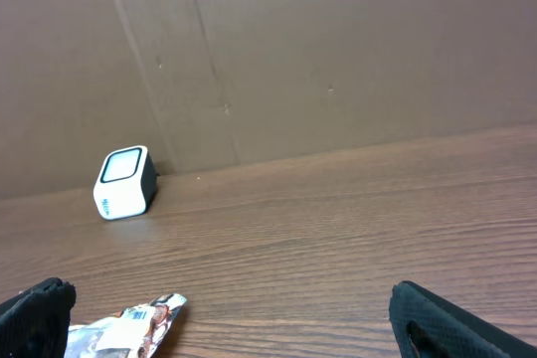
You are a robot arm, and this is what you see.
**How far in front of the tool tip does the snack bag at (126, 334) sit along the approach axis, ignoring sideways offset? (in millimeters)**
131

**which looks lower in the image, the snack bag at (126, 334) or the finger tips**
the snack bag at (126, 334)

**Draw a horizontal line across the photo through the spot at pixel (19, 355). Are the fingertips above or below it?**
above

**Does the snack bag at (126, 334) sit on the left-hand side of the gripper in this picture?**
yes

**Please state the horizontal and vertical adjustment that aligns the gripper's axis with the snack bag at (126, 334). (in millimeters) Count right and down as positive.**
-101, 177

